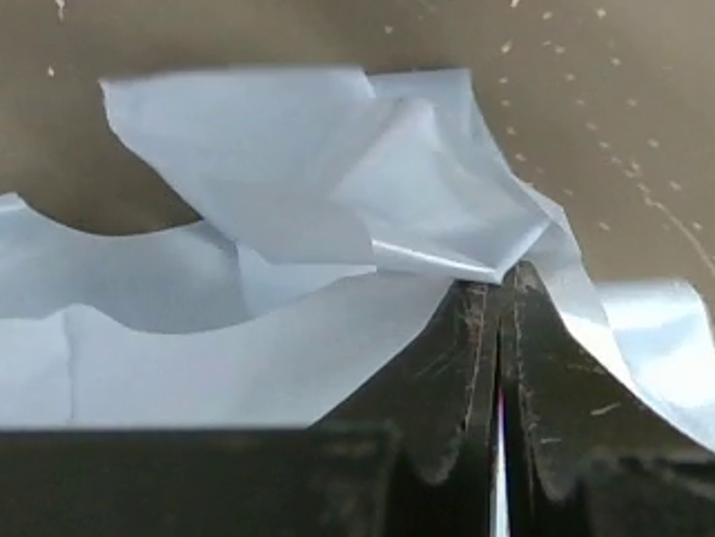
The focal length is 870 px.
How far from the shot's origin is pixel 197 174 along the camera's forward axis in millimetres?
250

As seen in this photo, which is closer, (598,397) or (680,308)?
(598,397)

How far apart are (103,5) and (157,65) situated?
22mm

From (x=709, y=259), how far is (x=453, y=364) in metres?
0.21

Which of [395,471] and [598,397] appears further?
[598,397]

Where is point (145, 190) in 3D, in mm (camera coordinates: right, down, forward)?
(-57, -22, 250)

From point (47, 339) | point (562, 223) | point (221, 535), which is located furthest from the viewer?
point (562, 223)

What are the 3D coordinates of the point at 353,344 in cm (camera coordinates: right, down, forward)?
(0.0, 2.0, 24.3)

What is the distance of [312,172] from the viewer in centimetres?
24.9

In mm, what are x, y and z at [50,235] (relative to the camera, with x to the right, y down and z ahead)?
(-78, -9, 238)

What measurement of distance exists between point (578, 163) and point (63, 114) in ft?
0.49

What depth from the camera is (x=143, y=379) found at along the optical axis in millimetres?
244

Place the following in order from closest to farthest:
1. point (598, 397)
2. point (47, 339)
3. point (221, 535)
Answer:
point (221, 535)
point (598, 397)
point (47, 339)

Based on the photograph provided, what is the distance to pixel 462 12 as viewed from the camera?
265 millimetres

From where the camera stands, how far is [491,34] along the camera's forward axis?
0.27 metres

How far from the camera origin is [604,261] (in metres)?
0.27

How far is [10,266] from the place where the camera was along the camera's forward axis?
239 millimetres

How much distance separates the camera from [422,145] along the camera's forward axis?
250 mm

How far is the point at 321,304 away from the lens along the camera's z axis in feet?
0.81

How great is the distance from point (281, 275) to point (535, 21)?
11.3cm

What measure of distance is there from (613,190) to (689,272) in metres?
0.04

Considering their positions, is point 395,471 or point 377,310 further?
point 377,310

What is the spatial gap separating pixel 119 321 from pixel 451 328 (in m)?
0.15
